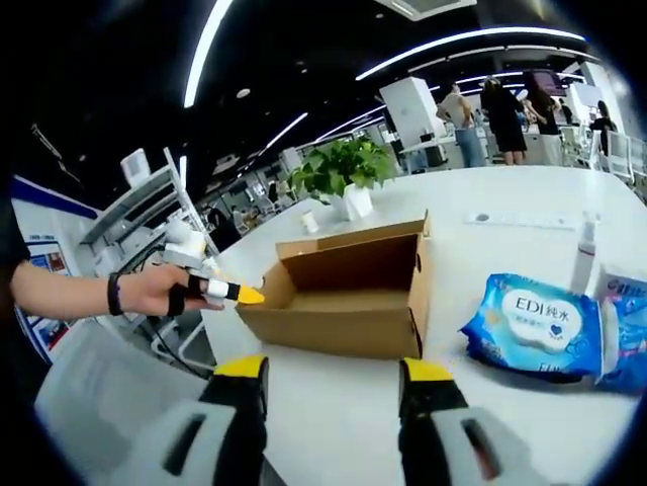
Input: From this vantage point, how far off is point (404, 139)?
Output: The distance from the camera to point (404, 139) comes out to 185.0 inches.
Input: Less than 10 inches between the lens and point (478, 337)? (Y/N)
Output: Y
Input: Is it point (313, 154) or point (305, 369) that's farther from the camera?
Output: Measured from the camera, the farther of point (313, 154) and point (305, 369) is point (313, 154).
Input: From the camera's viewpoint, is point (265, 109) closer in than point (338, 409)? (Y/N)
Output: N
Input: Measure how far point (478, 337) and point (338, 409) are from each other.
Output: Taking depth into account, point (478, 337) and point (338, 409) are 6.7 inches apart.
